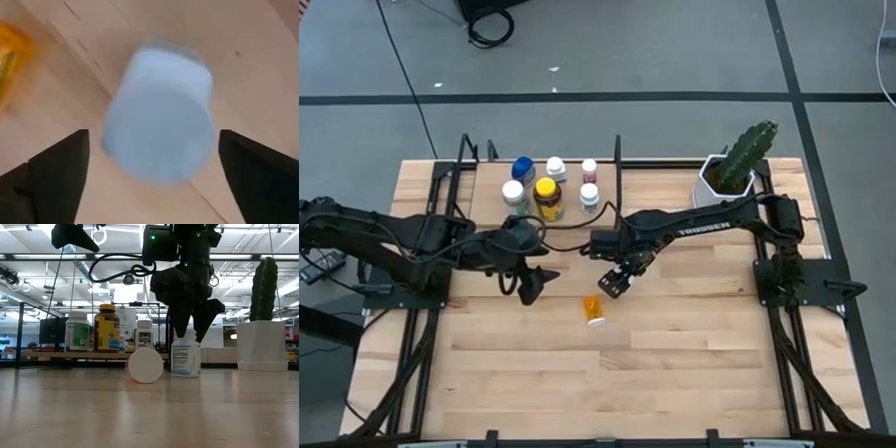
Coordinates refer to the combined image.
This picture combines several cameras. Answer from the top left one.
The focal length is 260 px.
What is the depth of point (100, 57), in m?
0.171
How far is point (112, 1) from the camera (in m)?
0.159
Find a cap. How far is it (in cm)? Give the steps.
Position in the image: (157, 129)
Edge pixels: (106, 118), (211, 151)
Span in pixels = sqrt((211 - 106)^2 + (151 - 118)^2) = 110 px
Physical span ≈ 4.0 cm
Distance from the camera = focal length * physical span / span in pixels = 260 * 4.0 / 110 = 9.5 cm
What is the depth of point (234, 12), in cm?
15.2
